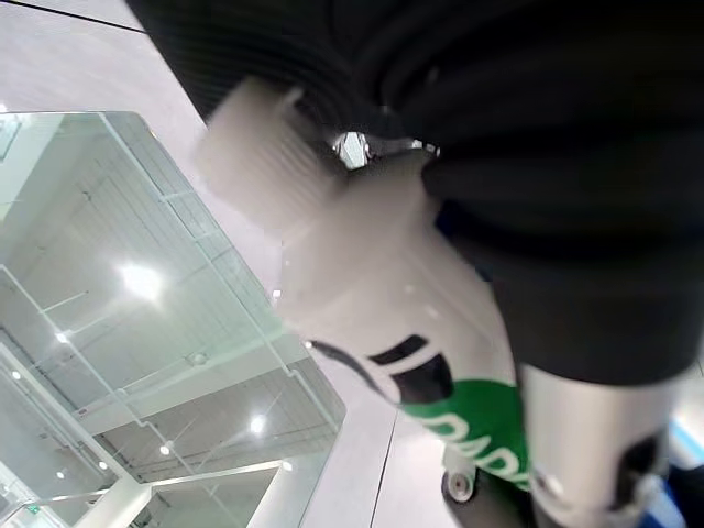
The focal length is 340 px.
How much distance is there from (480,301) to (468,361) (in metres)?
0.013

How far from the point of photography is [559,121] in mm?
45

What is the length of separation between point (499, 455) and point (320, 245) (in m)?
0.062

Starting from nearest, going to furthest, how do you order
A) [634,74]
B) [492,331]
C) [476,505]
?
[634,74] → [492,331] → [476,505]

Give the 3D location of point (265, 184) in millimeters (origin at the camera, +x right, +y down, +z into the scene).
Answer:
(-17, -18, 62)

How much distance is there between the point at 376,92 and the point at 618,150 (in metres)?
0.039

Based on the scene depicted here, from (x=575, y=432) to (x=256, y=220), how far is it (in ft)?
0.238

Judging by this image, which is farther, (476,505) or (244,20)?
(476,505)

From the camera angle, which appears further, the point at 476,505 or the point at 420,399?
the point at 476,505

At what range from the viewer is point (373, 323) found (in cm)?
6.8

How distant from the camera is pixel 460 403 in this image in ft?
0.236

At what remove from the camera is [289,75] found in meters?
0.061

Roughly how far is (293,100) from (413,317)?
4.5 centimetres

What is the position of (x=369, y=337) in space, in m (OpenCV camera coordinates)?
(0.001, 0.010, 0.069)

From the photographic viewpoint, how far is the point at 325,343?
0.234 ft

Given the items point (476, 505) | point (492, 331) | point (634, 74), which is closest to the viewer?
point (634, 74)

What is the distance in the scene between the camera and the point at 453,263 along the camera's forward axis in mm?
62

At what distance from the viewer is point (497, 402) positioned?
0.237 feet

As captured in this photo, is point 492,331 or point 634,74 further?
point 492,331

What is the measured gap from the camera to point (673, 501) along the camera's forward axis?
0.359 feet

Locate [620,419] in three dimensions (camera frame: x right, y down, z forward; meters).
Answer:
(0.045, 0.023, 0.061)

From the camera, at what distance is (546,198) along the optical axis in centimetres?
4.8
